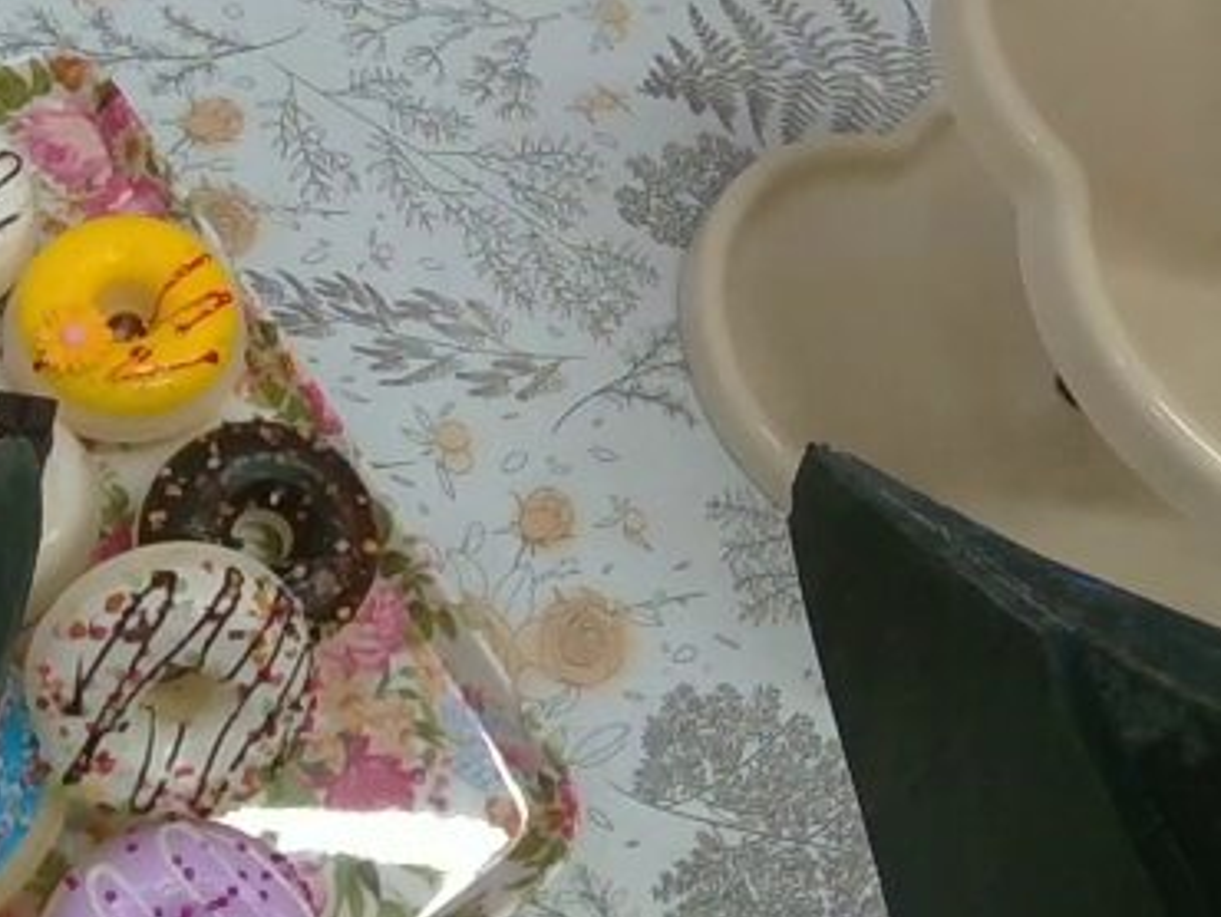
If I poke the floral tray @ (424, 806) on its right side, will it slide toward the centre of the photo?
no
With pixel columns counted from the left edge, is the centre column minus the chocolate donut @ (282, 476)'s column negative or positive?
positive
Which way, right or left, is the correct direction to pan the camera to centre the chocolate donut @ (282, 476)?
left
